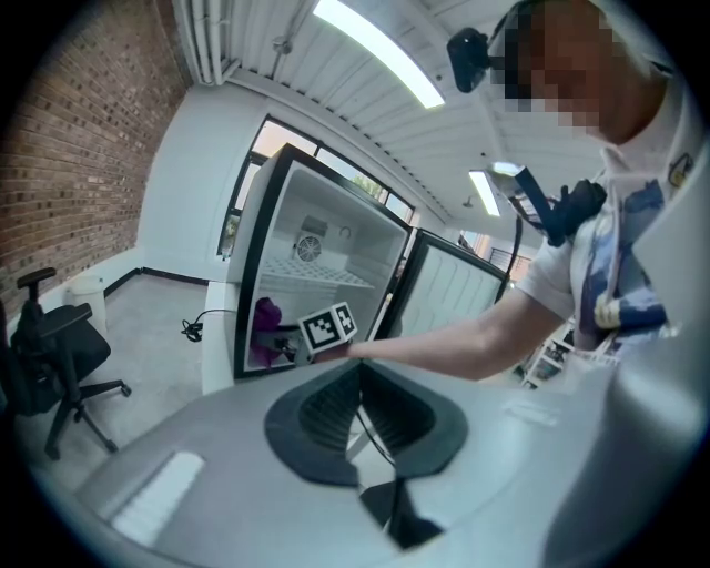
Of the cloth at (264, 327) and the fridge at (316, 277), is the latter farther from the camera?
yes
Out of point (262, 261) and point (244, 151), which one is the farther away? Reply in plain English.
From the camera's viewpoint, the farther of point (262, 261) and point (244, 151) is point (244, 151).
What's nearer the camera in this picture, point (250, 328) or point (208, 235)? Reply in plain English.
Weighing point (250, 328) against point (208, 235) for camera distance, the nearer is point (250, 328).
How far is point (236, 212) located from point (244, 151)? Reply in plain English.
In the real scene, point (236, 212) and point (244, 151) are separated by 0.793 metres, point to point.
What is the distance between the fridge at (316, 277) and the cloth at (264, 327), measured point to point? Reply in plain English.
The direct distance between the fridge at (316, 277) and the cloth at (264, 327) works out to 0.154 metres.
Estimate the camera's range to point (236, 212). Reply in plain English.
Relative to the camera, point (236, 212) sits at a depth of 1.847 metres.
